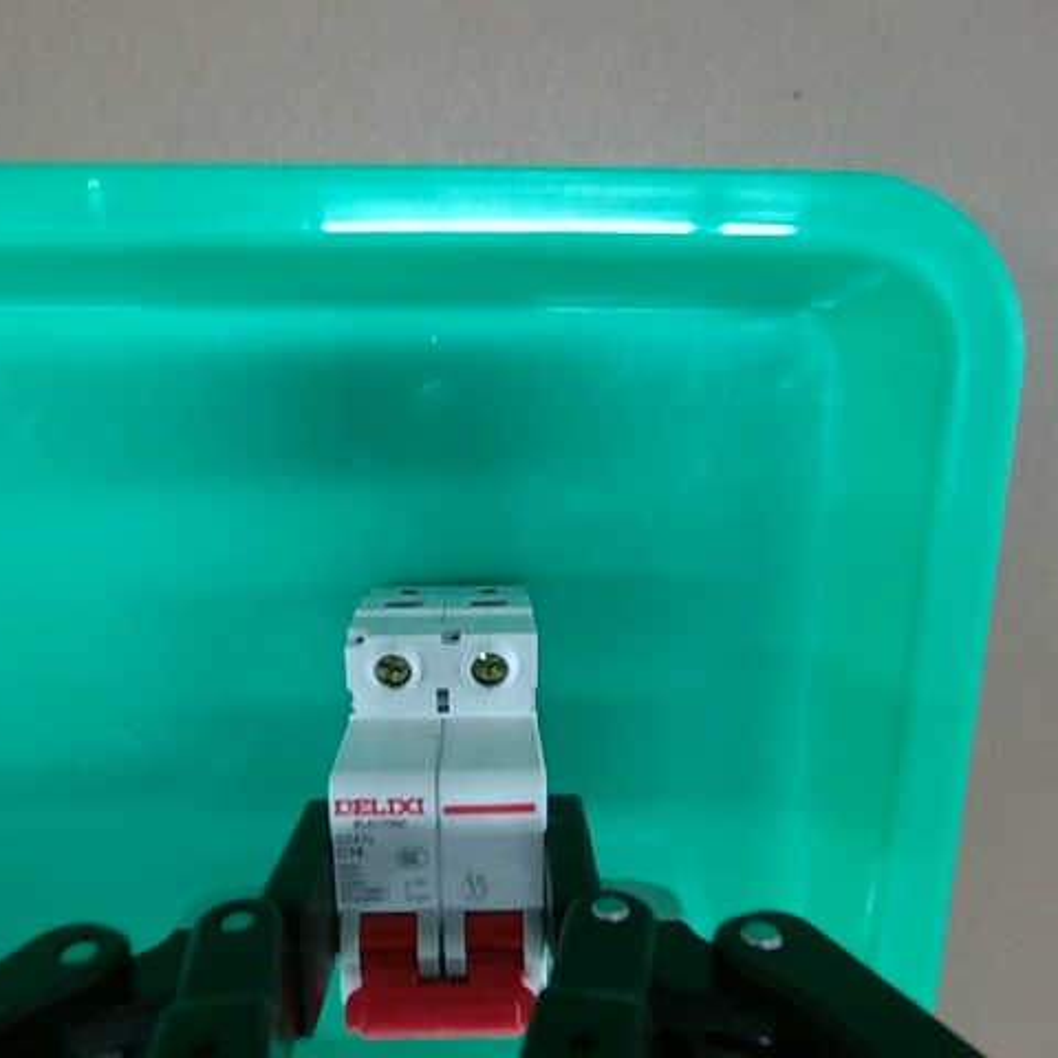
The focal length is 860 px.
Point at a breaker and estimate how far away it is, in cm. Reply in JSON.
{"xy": [437, 787], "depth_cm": 14.3}
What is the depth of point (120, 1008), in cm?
10.5
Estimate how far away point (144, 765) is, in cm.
21.1
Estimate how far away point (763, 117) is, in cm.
18.1
